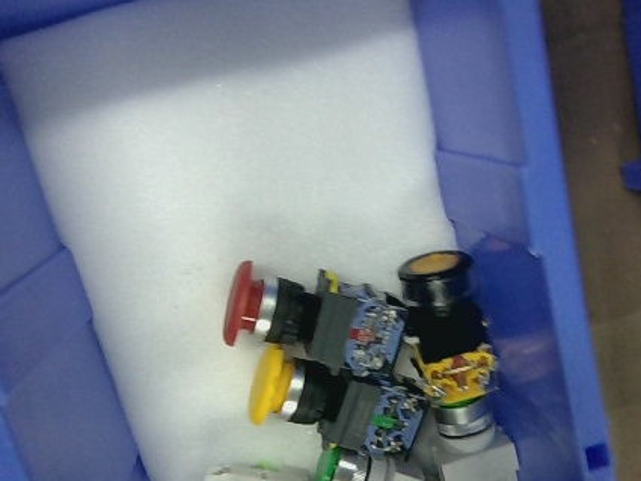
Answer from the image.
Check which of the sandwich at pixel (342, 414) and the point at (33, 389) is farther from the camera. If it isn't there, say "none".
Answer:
none
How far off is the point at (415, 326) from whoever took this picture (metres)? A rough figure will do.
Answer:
0.31
